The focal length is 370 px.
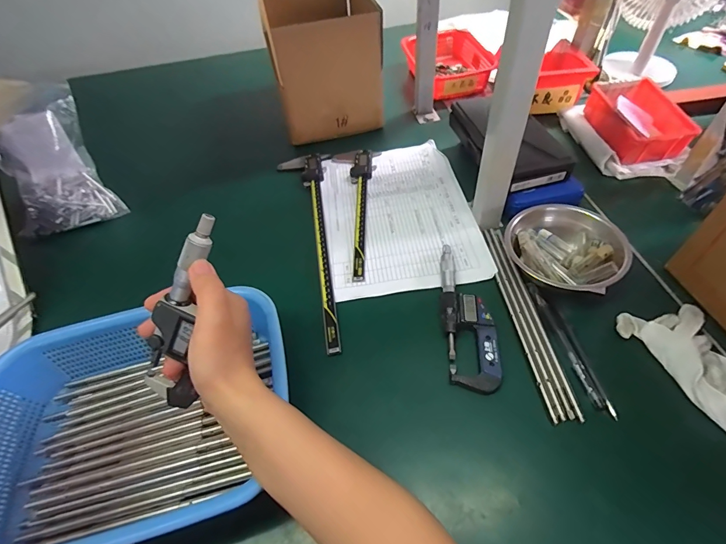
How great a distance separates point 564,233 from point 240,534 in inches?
18.93

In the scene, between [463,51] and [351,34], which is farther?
[463,51]

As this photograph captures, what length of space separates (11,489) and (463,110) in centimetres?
69.0

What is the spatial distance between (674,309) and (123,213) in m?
0.754

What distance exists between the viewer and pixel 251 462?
0.253m

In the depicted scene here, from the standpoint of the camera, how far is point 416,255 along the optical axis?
0.495 metres

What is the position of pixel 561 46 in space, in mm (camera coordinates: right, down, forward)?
(372, -422, 693)

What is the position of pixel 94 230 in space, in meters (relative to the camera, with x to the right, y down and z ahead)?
(-0.417, -0.065, 0.582)

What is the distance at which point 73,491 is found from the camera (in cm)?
31.7

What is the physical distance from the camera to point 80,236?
57.6 cm

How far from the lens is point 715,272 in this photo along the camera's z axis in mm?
388

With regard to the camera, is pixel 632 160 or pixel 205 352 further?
pixel 632 160

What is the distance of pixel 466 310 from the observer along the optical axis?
1.376 feet

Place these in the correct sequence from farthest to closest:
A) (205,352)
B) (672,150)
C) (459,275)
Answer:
(672,150), (459,275), (205,352)

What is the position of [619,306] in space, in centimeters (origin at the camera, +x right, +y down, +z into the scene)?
(28.8, 3.9, 42.0)

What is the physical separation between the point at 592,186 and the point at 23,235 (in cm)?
85.5

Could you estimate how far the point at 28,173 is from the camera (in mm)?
563

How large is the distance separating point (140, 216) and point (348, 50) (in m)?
0.426

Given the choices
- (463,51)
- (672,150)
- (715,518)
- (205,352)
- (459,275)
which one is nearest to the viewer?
(205,352)

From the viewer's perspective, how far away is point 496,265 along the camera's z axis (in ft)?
1.535

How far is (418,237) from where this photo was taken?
515mm

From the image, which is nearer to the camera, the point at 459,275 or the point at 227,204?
the point at 459,275

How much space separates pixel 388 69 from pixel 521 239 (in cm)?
71.9
